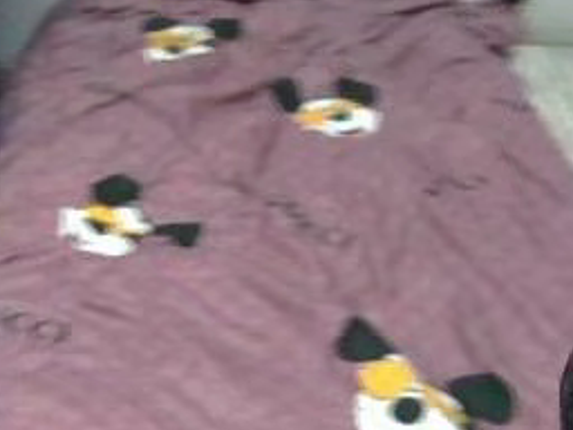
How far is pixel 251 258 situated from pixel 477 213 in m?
0.226

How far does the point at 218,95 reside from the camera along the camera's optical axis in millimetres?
1014

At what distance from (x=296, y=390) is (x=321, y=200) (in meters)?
0.258

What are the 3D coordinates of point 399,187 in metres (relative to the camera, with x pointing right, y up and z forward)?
(0.106, 0.025, 0.892)

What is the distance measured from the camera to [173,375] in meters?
0.647

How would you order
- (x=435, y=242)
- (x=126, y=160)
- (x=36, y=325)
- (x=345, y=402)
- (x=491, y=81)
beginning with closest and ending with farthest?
(x=345, y=402), (x=36, y=325), (x=435, y=242), (x=126, y=160), (x=491, y=81)

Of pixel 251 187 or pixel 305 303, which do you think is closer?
pixel 305 303

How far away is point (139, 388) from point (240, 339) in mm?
92

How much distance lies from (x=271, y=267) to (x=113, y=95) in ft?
1.140

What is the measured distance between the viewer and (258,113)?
0.991 meters

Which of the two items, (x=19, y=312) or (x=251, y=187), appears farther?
(x=251, y=187)

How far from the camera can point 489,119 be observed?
3.411 ft

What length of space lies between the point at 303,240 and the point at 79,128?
0.958 ft

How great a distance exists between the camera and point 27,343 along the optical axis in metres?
0.670

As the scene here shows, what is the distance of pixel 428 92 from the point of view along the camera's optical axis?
108.6 cm

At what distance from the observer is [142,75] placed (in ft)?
3.419

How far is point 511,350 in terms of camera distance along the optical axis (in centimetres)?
69.4

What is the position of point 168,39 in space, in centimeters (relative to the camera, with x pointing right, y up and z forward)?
(-14.5, 21.1, 111.9)

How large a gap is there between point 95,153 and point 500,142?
42.5cm

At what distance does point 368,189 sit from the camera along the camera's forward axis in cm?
88.6

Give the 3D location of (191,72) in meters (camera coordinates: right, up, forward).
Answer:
(-0.111, 0.160, 1.051)

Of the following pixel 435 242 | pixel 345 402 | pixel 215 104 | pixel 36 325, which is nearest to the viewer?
pixel 345 402
